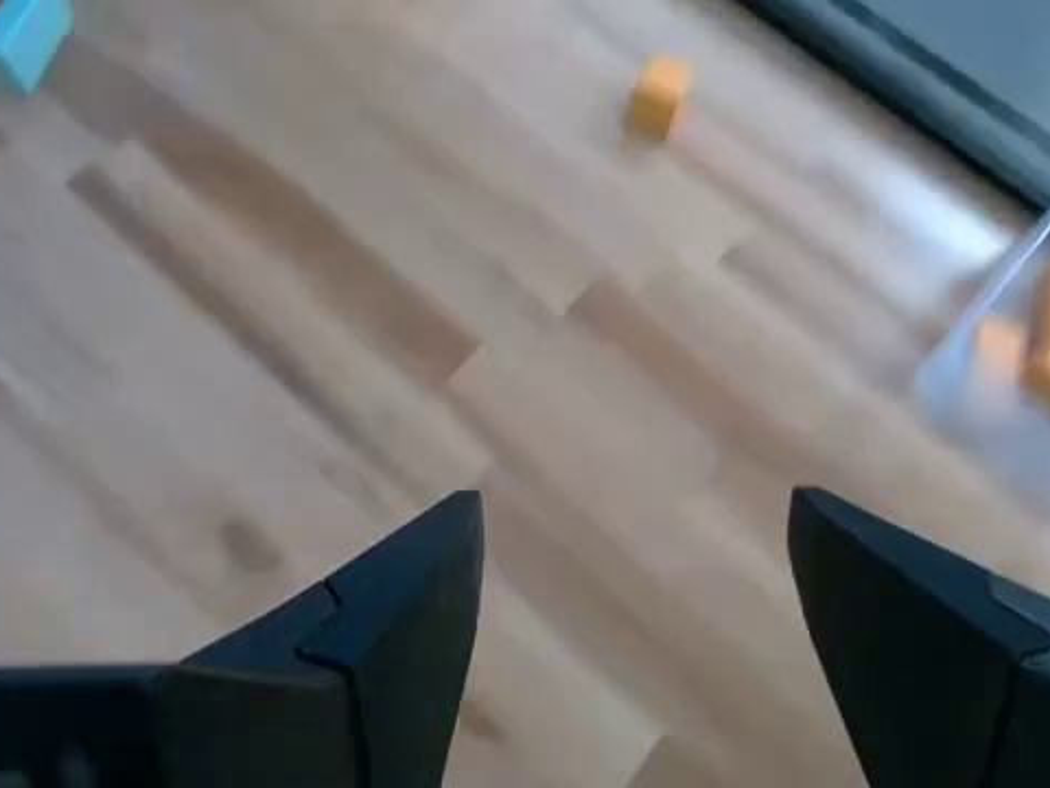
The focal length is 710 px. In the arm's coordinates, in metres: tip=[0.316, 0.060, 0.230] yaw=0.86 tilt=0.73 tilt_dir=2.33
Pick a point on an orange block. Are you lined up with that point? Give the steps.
Orange block: at (663, 84)
Spot straight below the gripper: (550, 621)
Gap right in the picture ≈ 0.062 m
Gap up in the picture ≈ 0.312 m
Picture right, in the arm's axes = (cos(yaw), sin(yaw)) = (cos(0.86), sin(0.86)) = (0.652, 0.758)
Picture up, in the arm's axes = (-sin(yaw), cos(yaw)) = (-0.758, 0.652)
Move = gap right * picture right + gap up * picture up = 0.062 * (0.652, 0.758) + 0.312 * (-0.758, 0.652) = (-0.196, 0.250) m
Goal = tip + move = (0.316, 0.060) + (-0.196, 0.250) = (0.120, 0.310) m
Distance to move = sqrt((-0.196)^2 + 0.250^2) = 0.318 m
Lined up (within 0.02 m)? 0.318 >= 0.02, so no
